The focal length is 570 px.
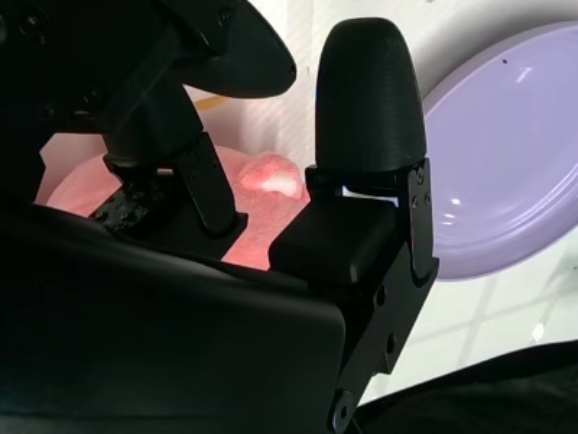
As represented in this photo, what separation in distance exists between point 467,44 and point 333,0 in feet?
0.273

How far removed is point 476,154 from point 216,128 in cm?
16.4

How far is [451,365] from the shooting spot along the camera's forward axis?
1.800 feet

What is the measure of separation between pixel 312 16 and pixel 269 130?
64 mm

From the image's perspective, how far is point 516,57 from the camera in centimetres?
29.4

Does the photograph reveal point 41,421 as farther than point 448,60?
No

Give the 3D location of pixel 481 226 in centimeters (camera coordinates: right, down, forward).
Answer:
(13.7, 0.7, 39.4)

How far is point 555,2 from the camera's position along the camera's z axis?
285 mm

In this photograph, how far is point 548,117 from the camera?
1.119 ft

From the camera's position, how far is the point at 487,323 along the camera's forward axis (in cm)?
51.3

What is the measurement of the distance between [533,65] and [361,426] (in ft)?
2.452

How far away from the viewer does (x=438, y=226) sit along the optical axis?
1.239 ft

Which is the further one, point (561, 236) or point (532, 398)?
point (532, 398)

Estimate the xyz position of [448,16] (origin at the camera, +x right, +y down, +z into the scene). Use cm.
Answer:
(8.0, -10.1, 27.4)

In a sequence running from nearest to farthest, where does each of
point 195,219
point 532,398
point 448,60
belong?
1. point 195,219
2. point 448,60
3. point 532,398

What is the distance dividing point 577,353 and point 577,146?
723 millimetres

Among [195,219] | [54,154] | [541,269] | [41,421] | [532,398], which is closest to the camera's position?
[41,421]

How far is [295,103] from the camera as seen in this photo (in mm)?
287

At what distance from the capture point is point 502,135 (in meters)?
0.340

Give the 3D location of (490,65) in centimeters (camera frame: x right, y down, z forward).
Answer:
(10.8, -8.1, 29.2)

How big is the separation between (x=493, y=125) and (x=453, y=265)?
0.352ft

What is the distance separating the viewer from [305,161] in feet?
1.032

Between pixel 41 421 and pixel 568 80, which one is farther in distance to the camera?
pixel 568 80
